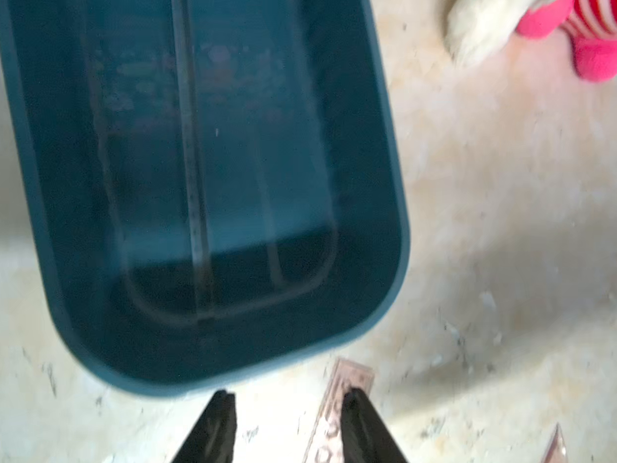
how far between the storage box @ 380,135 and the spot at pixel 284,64 9.2 cm.
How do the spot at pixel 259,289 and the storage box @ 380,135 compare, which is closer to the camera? The storage box @ 380,135.
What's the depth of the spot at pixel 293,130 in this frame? 21.9 cm.
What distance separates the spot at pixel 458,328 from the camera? 26.8 cm.
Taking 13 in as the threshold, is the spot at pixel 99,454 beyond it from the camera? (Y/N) N.
